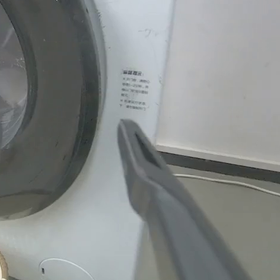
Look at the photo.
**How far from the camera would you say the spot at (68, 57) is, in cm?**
That's 28.5 cm.

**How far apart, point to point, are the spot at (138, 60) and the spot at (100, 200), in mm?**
I'd say 213 mm.

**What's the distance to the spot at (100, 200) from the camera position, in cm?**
About 43.0 cm.

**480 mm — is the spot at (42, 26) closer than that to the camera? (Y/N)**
Y.

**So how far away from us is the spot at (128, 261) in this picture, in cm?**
I'd say 48.5 cm.

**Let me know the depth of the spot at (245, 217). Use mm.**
Close to 889 mm.

